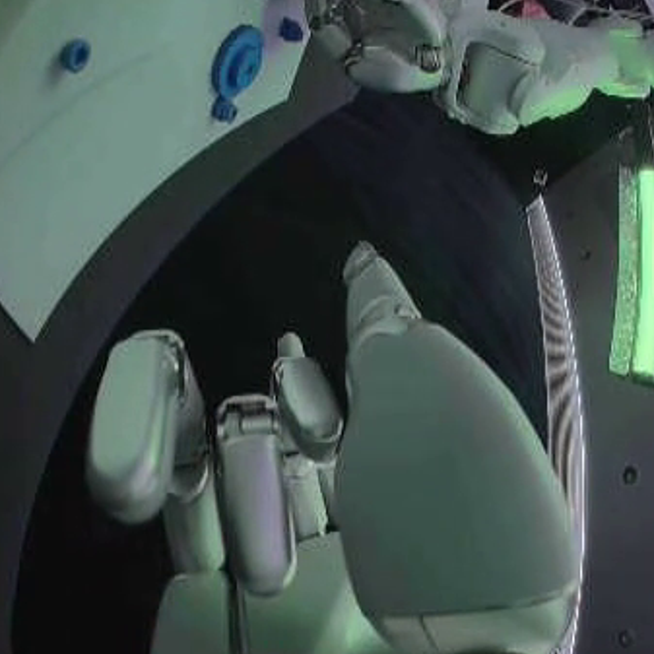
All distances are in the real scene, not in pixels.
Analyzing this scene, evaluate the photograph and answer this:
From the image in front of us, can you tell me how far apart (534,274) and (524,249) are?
185 mm

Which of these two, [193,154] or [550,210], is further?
[550,210]

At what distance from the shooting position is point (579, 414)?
888mm

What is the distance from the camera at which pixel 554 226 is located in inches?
63.50

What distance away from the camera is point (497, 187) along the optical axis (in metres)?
1.872

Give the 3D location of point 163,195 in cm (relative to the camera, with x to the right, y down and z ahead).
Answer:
(-16.9, -11.2, 23.9)

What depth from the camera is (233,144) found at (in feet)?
1.016

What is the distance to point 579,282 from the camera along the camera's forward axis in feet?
3.903

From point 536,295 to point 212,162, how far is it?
6.468 feet

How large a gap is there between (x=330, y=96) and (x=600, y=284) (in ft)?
5.575

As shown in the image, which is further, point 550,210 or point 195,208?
point 550,210

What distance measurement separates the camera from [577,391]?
953 millimetres

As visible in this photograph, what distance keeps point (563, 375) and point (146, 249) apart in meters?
1.723

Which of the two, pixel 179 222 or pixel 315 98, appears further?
pixel 315 98

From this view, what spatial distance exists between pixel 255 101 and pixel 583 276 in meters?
1.931

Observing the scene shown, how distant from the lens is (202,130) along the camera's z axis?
231 mm

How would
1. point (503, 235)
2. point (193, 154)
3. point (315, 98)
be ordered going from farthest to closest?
1. point (503, 235)
2. point (315, 98)
3. point (193, 154)

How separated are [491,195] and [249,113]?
2.092 m

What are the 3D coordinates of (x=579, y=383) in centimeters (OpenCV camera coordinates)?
(131.7, 19.0, 95.3)

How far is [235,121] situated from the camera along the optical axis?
0.273 m

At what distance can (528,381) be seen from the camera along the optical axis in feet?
3.559

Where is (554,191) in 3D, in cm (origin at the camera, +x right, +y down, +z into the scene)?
(203.4, -112.3, 176.7)

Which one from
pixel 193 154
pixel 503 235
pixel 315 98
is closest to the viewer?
pixel 193 154
